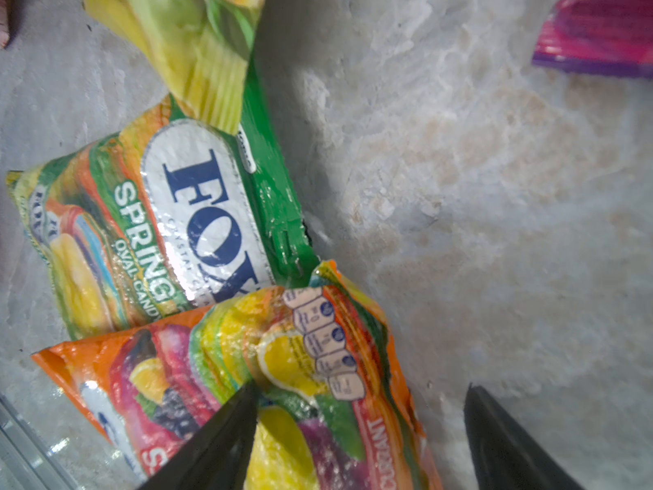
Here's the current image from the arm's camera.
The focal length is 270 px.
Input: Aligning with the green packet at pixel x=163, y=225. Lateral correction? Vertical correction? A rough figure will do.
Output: Left: 3 inches and up: 2 inches.
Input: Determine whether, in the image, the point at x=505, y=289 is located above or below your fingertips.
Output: Above.
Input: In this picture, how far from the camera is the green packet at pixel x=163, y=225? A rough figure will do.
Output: About 4 inches.
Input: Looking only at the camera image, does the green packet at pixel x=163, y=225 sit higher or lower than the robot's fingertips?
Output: Higher.
